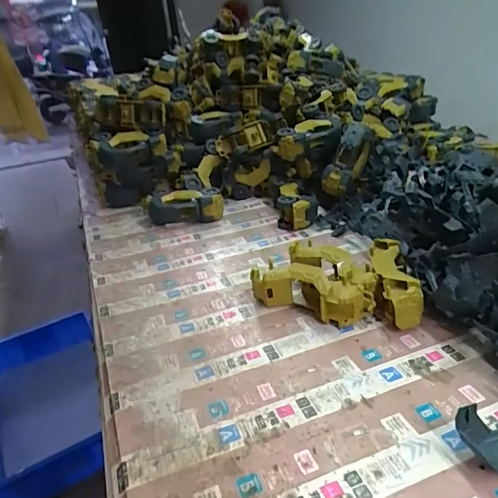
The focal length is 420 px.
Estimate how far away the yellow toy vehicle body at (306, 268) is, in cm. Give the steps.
Endpoints: (251, 268), (376, 303)
Actual span ≈ 18.6 cm
Apparent span = √((376 − 251)² + (303 − 268)²) = 130 px
Distance = focal length × actual span / apparent span = 420 × 18.6 / 130 = 60.1 cm
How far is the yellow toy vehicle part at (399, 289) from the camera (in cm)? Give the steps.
Endpoints: (388, 238), (405, 330)
Actual span ≈ 12.8 cm
Apparent span = √((405 − 388)² + (330 − 238)²) = 94 px
Distance = focal length × actual span / apparent span = 420 × 12.8 / 94 = 57.2 cm
